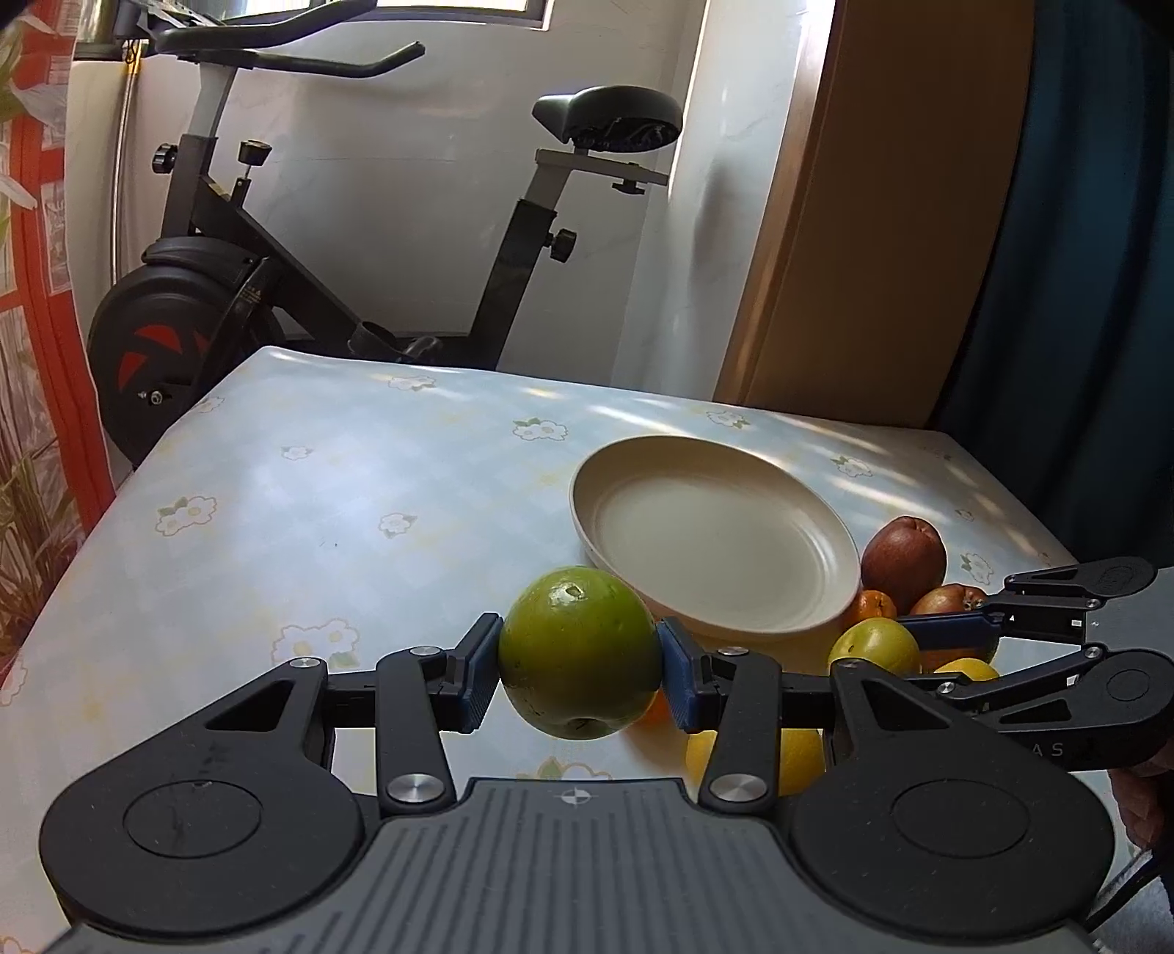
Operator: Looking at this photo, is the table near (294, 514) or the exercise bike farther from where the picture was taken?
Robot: the exercise bike
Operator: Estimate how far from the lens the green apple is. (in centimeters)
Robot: 12.4cm
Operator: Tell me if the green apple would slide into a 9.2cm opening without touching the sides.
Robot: yes
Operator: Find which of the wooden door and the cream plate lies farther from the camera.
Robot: the wooden door
